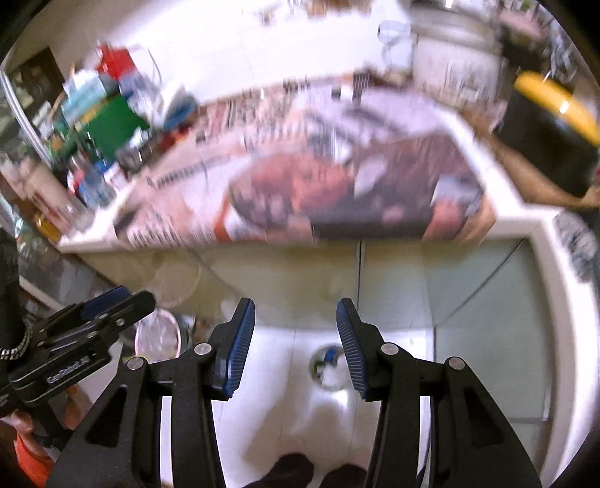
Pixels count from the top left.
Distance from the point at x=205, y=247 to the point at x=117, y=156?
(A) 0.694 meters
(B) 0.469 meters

(B) 0.469 meters

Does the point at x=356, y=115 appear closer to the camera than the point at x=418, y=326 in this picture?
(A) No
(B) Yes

(B) Yes

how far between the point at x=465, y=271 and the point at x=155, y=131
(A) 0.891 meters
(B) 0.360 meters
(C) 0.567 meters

(A) 0.891 meters

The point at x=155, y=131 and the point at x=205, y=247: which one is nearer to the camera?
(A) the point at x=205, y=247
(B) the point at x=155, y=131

(A) the point at x=205, y=247

